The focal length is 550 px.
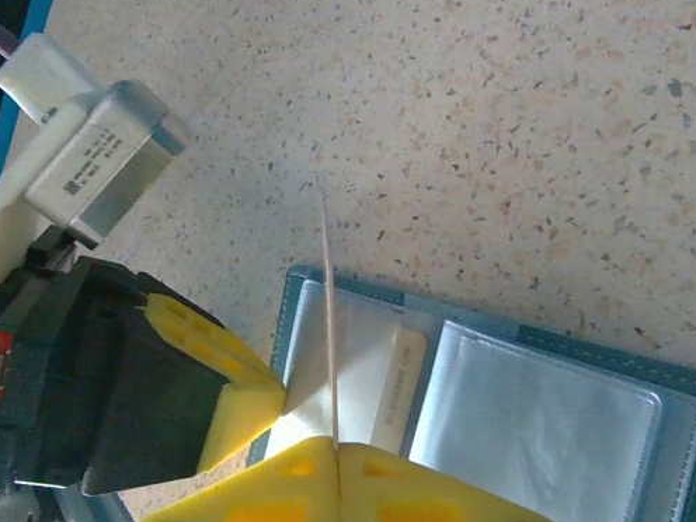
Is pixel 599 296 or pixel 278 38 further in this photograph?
pixel 278 38

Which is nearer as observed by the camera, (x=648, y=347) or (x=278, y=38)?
(x=648, y=347)

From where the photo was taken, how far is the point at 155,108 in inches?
5.68

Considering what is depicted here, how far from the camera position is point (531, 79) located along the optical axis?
0.549ft

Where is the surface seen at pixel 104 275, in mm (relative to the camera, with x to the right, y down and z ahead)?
(-81, 5, 180)

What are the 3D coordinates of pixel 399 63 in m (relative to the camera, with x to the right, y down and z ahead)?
(0.019, -0.073, 0.203)

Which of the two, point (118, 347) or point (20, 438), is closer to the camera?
point (20, 438)

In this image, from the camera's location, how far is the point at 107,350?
0.161 metres

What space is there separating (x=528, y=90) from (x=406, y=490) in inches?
5.27

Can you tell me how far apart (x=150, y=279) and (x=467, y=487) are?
15.7 cm

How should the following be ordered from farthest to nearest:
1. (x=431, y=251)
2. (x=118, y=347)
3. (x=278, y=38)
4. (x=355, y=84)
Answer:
1. (x=278, y=38)
2. (x=355, y=84)
3. (x=431, y=251)
4. (x=118, y=347)

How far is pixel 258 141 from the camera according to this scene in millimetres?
252

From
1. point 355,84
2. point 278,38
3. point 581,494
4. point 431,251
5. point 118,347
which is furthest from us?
point 278,38

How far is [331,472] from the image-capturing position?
77 mm

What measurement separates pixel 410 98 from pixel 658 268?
101mm

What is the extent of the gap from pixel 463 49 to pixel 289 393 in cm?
13.7

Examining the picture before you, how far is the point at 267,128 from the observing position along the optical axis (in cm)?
24.9

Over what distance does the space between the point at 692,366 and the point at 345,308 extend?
105 millimetres

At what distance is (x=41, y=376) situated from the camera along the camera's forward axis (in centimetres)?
13.4

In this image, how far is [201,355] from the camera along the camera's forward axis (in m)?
0.179

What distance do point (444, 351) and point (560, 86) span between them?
0.085m

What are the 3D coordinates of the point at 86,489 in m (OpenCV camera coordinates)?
(-0.082, 0.071, 0.168)

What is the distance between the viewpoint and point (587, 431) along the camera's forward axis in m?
0.136
